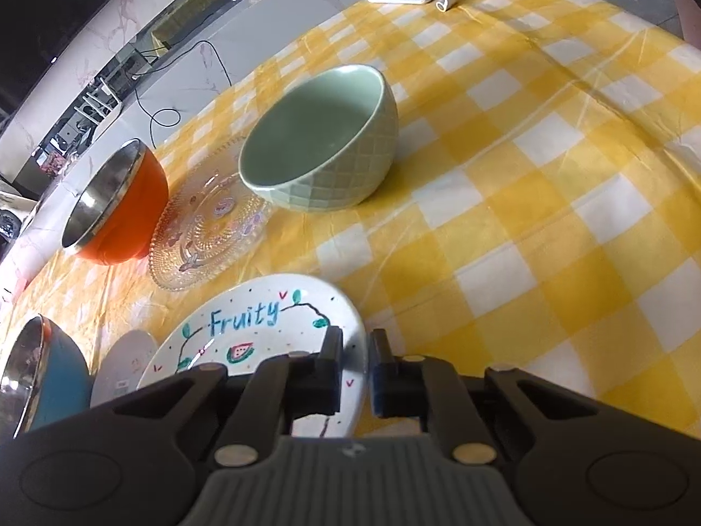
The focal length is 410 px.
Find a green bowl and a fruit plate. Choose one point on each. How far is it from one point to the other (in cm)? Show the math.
Green bowl: at (346, 112), depth ≈ 24.2 cm
Fruit plate: at (271, 316), depth ≈ 18.8 cm
Gap across the image ≈ 12.0 cm
Depth gap = 24.2 − 18.8 = 5.4 cm
Straight-line distance = √(gap across the image² + depth gap²) = √(12.0² + 5.4²) = 13.2 cm
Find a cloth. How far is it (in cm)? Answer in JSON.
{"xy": [584, 208], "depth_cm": 16.5}
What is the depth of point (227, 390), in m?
0.084
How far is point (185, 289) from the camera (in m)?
0.287
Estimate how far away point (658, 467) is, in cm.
4.4
